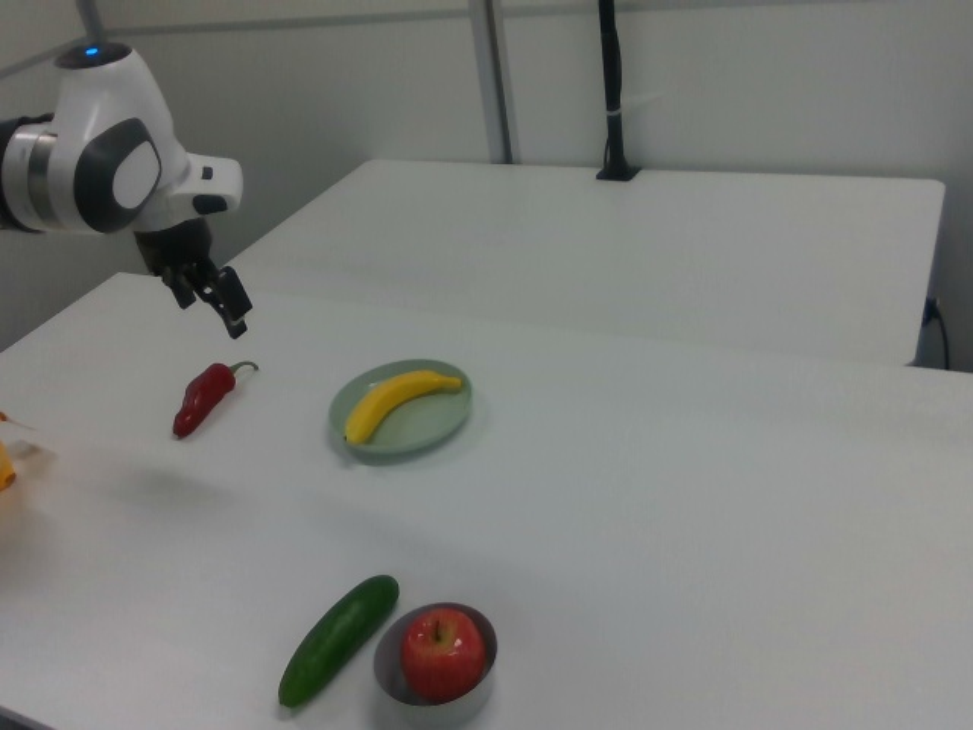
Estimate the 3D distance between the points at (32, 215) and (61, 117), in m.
0.090
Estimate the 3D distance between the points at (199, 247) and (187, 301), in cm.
14.5
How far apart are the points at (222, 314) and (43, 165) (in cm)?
27.9
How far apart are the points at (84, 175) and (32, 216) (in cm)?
7.2
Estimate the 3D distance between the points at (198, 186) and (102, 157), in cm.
13.7
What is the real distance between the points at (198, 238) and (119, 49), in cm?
20.9
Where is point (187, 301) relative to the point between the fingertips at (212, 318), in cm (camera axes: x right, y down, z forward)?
-3.4, -2.1, 1.6
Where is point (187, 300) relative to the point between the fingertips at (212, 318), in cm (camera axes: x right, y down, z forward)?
-3.4, -2.3, 1.5
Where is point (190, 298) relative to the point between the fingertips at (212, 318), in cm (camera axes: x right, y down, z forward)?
-3.1, -2.5, 1.8
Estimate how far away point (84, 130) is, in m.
0.813
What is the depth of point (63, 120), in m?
0.817
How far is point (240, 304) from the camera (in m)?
1.035
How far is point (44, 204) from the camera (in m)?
0.814
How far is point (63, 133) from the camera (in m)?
0.813
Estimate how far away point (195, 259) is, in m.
0.999
